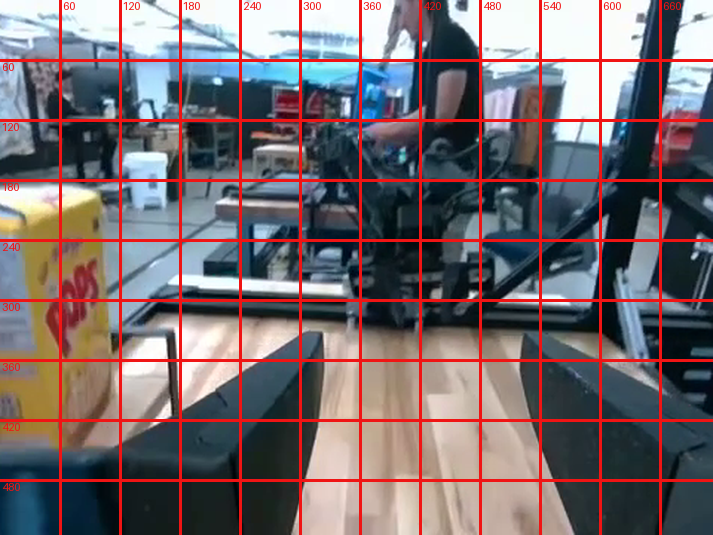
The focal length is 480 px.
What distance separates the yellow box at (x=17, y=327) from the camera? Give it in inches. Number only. 7.8
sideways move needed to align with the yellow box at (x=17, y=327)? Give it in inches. 6.4 left
